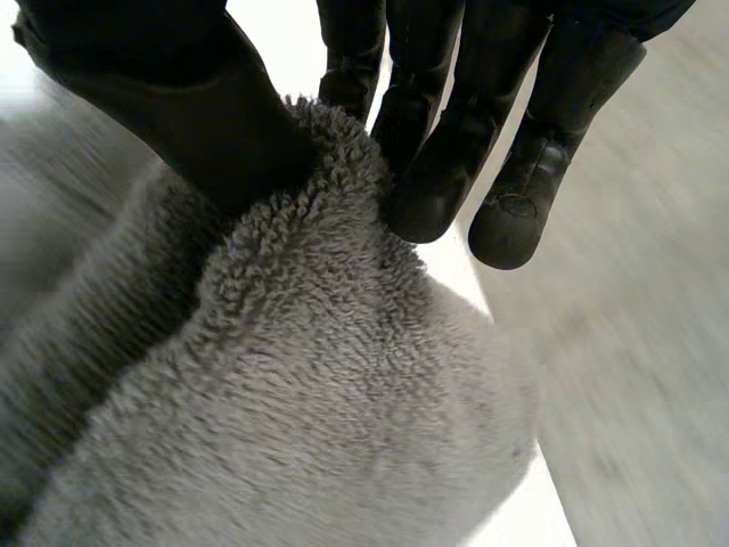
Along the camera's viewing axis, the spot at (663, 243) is 582 millimeters out.
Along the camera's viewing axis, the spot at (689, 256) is 561 millimeters out.
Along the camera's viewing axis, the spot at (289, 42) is 495 millimeters out.
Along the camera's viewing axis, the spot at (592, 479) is 563 millimeters out.
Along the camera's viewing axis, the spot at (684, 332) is 546 millimeters out.
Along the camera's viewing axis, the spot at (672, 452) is 524 millimeters out.
